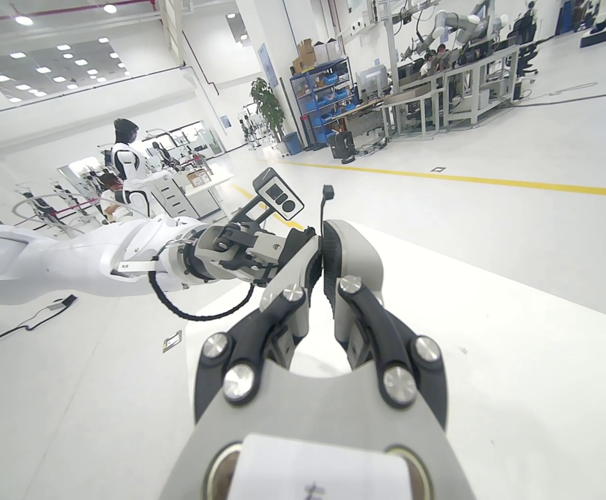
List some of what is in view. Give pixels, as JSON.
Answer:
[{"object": "thin black zip tie", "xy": [327, 192]}]

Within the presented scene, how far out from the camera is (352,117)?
3929mm

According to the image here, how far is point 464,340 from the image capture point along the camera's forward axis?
34.7 cm

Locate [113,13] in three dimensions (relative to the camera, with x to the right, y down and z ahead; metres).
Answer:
(-4.565, -4.842, 4.579)

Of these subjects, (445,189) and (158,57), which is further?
(158,57)

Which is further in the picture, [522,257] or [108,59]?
[108,59]

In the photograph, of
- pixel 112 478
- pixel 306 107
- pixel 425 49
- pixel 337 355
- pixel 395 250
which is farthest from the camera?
pixel 306 107

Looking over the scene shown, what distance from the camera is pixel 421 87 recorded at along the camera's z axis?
3224mm

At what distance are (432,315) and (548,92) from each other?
16.065ft

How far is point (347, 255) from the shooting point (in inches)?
3.93

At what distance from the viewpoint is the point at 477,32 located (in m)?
2.691

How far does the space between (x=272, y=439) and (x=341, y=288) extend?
0.050 m

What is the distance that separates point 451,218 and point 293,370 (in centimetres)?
168.7

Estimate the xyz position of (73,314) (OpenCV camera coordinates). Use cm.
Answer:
(-260.8, 84.3, 221.1)

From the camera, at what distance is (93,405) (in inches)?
49.74

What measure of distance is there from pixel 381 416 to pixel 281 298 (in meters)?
0.049

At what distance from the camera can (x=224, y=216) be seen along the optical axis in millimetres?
3219

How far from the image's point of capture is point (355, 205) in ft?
7.508
